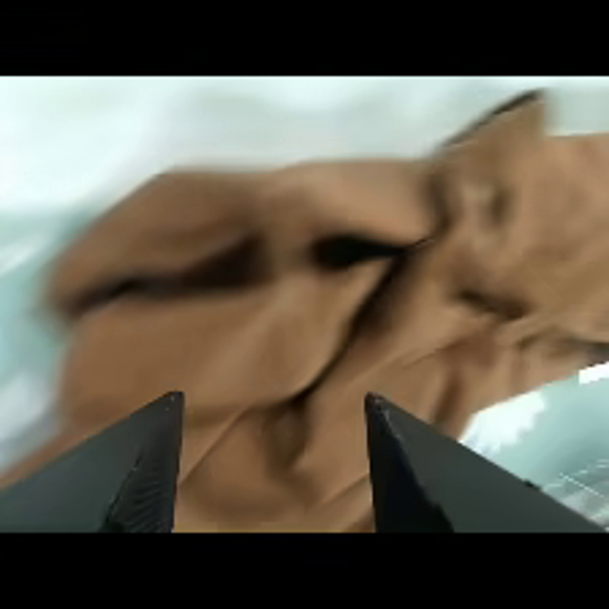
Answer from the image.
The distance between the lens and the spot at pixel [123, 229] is 0.281 metres.
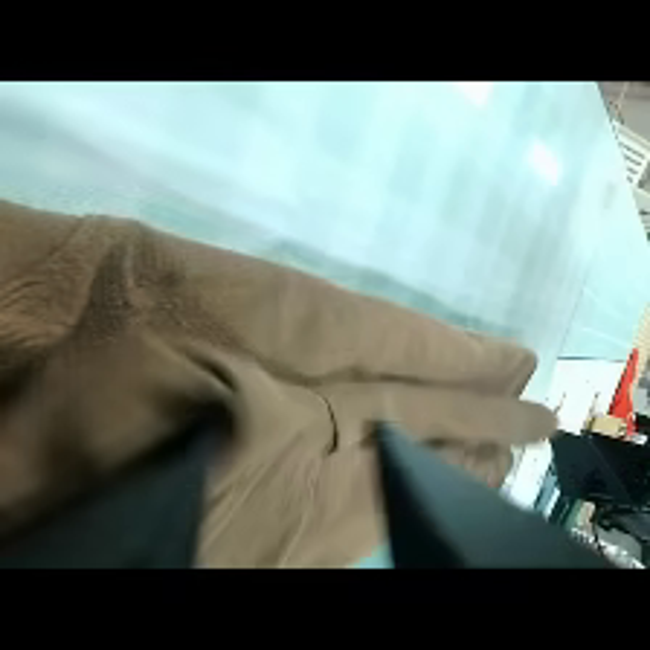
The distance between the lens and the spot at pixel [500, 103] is 0.433 metres.
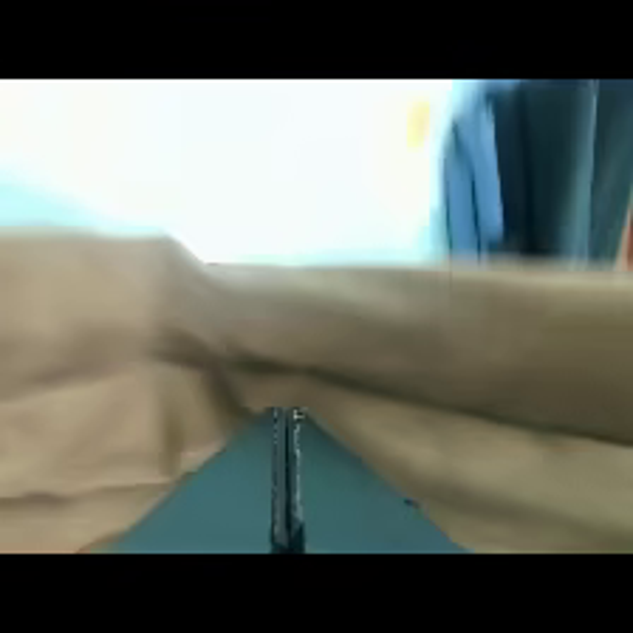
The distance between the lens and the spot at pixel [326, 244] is 0.356 metres.
